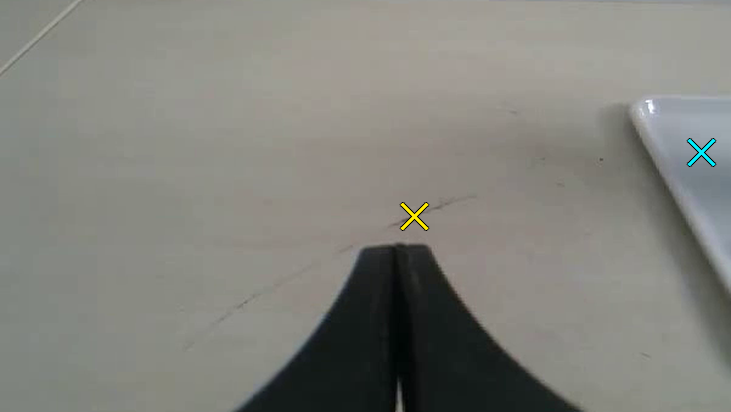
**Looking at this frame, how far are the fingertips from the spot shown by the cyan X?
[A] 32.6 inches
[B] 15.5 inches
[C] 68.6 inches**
B

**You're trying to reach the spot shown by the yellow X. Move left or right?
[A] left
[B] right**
B

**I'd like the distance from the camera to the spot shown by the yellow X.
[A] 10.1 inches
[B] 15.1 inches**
B

